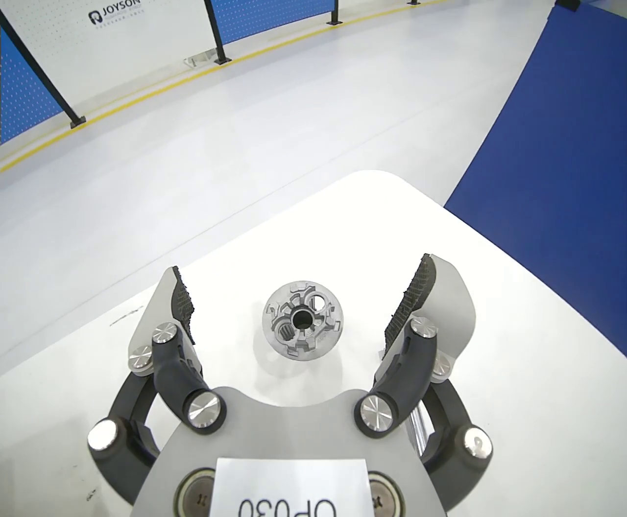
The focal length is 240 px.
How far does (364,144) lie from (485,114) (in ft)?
3.02

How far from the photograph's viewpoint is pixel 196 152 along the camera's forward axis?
1453 mm

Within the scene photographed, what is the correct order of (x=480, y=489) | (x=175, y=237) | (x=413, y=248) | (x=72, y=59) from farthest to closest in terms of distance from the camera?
(x=72, y=59)
(x=175, y=237)
(x=413, y=248)
(x=480, y=489)

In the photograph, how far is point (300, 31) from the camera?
2.36 m

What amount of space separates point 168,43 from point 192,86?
395 millimetres

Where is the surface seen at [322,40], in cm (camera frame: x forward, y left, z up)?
(225.6, -24.3, 213.5)

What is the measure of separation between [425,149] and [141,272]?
158.7cm

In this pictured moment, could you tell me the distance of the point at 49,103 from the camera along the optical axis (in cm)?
169.6

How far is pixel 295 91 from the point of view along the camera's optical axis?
1740 mm

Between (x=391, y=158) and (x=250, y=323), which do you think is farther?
(x=391, y=158)

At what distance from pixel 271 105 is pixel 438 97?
120.6cm

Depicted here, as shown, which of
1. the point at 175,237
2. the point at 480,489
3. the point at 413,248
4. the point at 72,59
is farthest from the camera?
the point at 72,59

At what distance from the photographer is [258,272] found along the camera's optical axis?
24.4cm

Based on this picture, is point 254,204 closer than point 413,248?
No

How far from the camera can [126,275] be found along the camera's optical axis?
102.7 centimetres

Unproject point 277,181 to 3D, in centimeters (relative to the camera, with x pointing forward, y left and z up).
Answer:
(125.3, 11.5, 37.4)

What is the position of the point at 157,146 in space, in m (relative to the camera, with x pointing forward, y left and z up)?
(1.538, 0.928, 0.701)

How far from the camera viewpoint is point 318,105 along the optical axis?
1617 mm

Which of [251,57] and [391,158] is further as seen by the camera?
[251,57]

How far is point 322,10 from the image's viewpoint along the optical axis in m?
2.29

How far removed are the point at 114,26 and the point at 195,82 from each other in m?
0.66

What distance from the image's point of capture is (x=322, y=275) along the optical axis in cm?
23.5

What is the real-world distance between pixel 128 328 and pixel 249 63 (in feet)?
8.57
